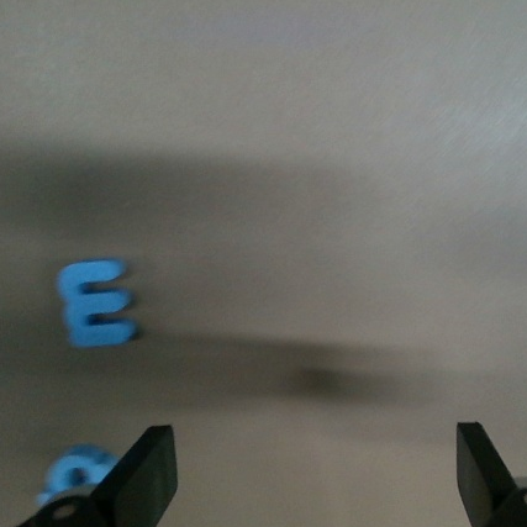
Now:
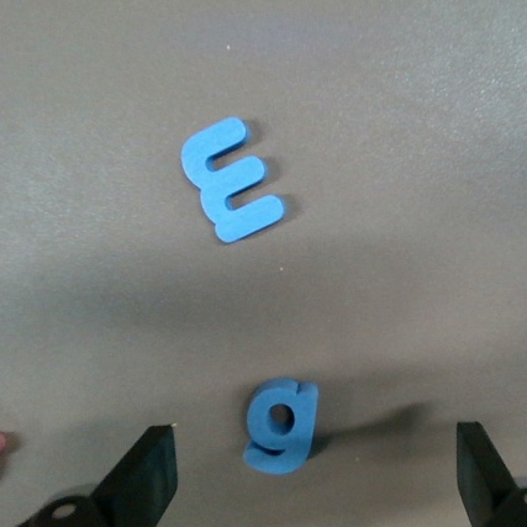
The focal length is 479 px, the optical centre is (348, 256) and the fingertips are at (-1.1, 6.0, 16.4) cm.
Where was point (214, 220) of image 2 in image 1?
[69, 329]
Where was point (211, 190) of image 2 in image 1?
[75, 307]
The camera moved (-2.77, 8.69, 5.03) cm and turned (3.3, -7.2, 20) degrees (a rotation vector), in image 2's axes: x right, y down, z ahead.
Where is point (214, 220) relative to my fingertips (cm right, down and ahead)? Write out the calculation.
Match in image 1: (69, 329)
Lens distortion: small
With the camera's turn undone = (69, 329) rotated by (-3.3, 7.2, -20) degrees = (183, 429)
Parallax in y = 429 - 220 = 209 px
Pixels from centre = 429 - 256 = 173 px
Depth = (focal length × move down - pixels from centre × move ahead) / parallax = (479 × 8.69 - 173 × 5.03) / 209 = (4162.51 - 870.19) / 209 = 3292.32 / 209 = 15.8 cm
Right of the camera = (x - centre x) × depth / focal length = (214 - 348) × 15.8 / 479 = -4.4 cm
Down from the camera = (y - centre y) × depth / focal length = (220 - 256) × 15.8 / 479 = -1.2 cm
From the fingertips = (right, down, depth) - fingertips = (-4.4, -1.2, 15.8) - (-1.1, 6.0, 16.4) = (-3.3, -7.2, -0.6) cm
Between the fingers? no
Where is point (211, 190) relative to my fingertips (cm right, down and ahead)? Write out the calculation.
Match in image 1: (75, 307)
Lens distortion: small
With the camera's turn undone = (75, 307) rotated by (-3.3, 7.2, -20) degrees = (182, 407)
Parallax in y = 407 - 190 = 217 px
Pixels from centre = 407 - 256 = 151 px
Depth = (focal length × move down - pixels from centre × move ahead) / parallax = (479 × 8.69 - 151 × 5.03) / 217 = (4162.51 - 759.53) / 217 = 3402.98 / 217 = 15.7 cm
Right of the camera = (x - centre x) × depth / focal length = (211 - 348) × 15.7 / 479 = -4.5 cm
Down from the camera = (y - centre y) × depth / focal length = (190 - 256) × 15.7 / 479 = -2.2 cm
From the fingertips = (right, down, depth) - fingertips = (-4.5, -2.2, 15.7) - (-1.1, 6.0, 16.4) = (-3.4, -8.2, -0.7) cm
Between the fingers? no
